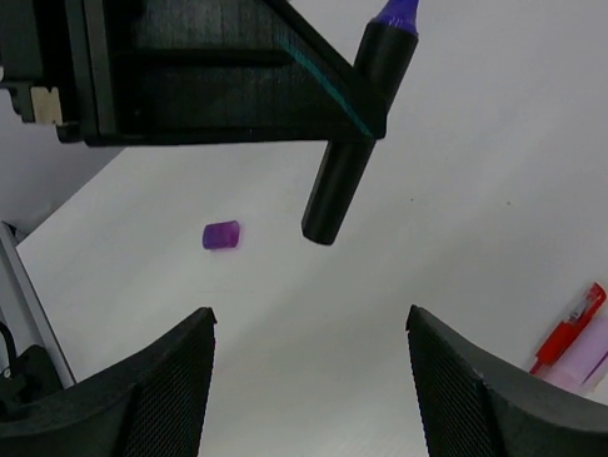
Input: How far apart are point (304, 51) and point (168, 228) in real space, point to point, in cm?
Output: 38.7 cm
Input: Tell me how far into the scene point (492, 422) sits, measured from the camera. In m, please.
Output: 0.079 m
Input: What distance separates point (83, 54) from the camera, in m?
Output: 0.126 m
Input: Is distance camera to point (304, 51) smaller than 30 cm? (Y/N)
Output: Y
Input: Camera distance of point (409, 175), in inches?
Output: 16.7 in
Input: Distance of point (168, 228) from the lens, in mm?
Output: 502 mm
